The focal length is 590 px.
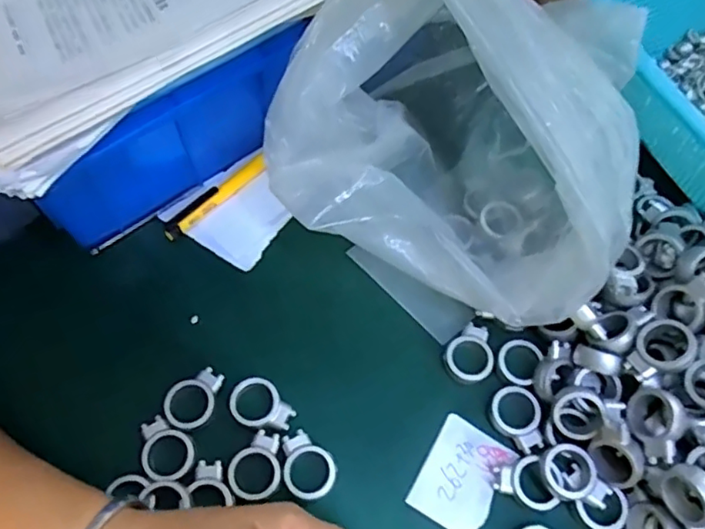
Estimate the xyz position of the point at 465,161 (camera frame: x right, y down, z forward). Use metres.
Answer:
(0.072, -0.066, 0.379)

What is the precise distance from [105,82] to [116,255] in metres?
0.12

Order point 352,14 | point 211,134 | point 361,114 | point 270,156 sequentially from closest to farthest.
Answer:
1. point 352,14
2. point 270,156
3. point 361,114
4. point 211,134

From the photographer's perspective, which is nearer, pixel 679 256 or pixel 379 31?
pixel 379 31

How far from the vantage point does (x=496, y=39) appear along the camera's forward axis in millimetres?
224

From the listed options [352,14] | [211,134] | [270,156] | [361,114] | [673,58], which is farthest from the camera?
[673,58]

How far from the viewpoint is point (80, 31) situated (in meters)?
0.30

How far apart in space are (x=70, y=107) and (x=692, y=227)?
327 millimetres

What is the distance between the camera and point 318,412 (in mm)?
314

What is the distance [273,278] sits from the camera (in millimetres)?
354

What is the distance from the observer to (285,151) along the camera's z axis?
26.9 cm

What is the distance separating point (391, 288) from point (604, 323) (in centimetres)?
11.9

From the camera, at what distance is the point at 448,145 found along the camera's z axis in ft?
1.28

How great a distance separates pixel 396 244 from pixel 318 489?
0.13 metres

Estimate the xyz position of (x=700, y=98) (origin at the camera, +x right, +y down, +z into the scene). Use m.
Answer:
(0.235, -0.112, 0.399)

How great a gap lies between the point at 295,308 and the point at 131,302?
0.10 m

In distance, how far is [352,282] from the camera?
1.168 feet

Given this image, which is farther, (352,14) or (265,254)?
(265,254)

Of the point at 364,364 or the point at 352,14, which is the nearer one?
the point at 352,14

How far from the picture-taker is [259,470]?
11.55 inches

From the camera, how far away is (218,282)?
350mm

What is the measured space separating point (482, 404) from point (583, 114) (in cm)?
16.0

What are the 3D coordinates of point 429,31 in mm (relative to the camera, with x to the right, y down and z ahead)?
(48, -146, 370)
